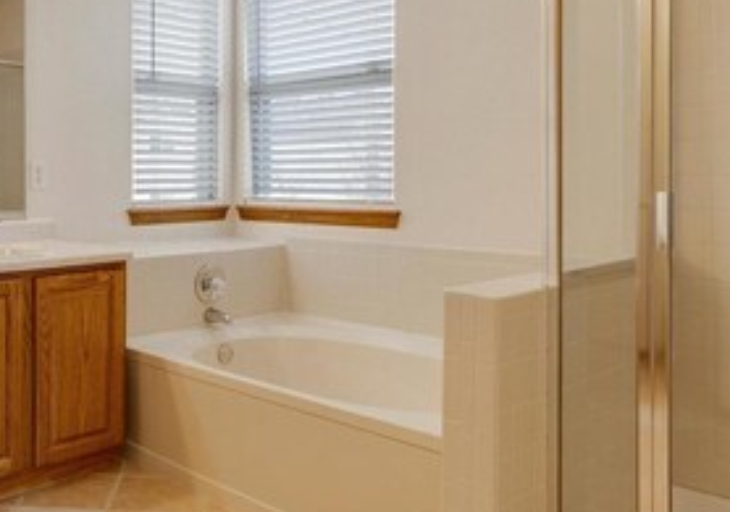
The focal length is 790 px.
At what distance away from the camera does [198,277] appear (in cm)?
340

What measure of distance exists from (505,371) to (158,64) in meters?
2.56

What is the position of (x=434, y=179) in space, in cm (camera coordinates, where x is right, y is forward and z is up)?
(27, 350, 33)

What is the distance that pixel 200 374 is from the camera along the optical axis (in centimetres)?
271

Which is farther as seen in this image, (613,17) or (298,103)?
(298,103)

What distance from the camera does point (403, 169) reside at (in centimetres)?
359

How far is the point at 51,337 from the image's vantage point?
2.59 meters

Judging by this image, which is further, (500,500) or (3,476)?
(3,476)

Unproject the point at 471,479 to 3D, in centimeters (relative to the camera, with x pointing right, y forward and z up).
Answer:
(23, 198, -53)

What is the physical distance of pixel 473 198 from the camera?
3405mm

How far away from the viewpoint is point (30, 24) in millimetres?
3138

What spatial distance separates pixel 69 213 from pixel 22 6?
919mm

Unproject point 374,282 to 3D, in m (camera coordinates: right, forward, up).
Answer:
(0.02, 3.61, -0.11)

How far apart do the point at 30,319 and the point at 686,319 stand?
1.95m

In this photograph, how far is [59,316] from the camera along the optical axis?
2621 millimetres

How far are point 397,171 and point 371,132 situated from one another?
0.24 metres

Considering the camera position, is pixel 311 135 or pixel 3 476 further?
pixel 311 135

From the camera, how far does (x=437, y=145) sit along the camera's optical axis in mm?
3491

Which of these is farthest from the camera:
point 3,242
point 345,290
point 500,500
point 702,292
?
point 345,290

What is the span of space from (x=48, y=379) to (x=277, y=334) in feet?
3.73

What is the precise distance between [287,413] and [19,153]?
166 cm

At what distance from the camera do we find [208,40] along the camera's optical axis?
4.02 meters

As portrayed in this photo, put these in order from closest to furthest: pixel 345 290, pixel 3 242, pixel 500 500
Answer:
pixel 500 500
pixel 3 242
pixel 345 290
